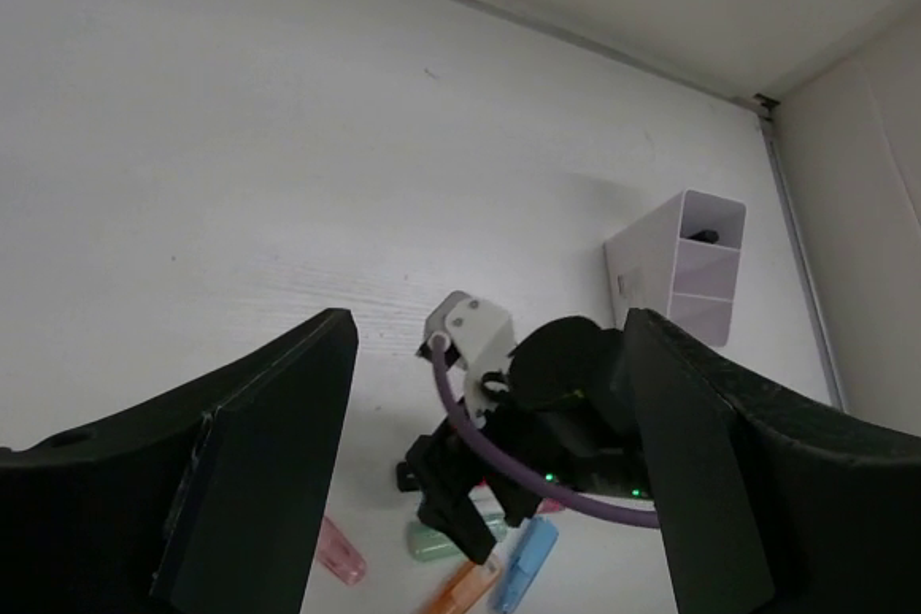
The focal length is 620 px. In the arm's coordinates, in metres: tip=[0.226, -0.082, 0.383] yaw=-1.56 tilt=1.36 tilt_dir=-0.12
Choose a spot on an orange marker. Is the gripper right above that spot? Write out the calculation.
Orange marker: pixel (470, 581)
Spot straight below the gripper: (244, 467)
Gap right in the picture ≈ 0.182 m
Gap up in the picture ≈ -0.080 m
Picture right, in the arm's axes = (cos(yaw), sin(yaw)) = (cos(-1.56), sin(-1.56)) = (0.011, -1.000)
Picture up, in the arm's axes = (-sin(yaw), cos(yaw)) = (1.000, 0.011)
Move = gap right × picture right + gap up × picture up = 0.182 × (0.011, -1.000) + (-0.080) × (1.000, 0.011) = (-0.078, -0.183) m
New position = tip + move = (0.226, -0.082) + (-0.078, -0.183) = (0.148, -0.265) m
Distance to move = √((-0.078)² + (-0.183)²) = 0.199 m
Lined up (within 0.02 m)? 0.199 ≥ 0.02, so no
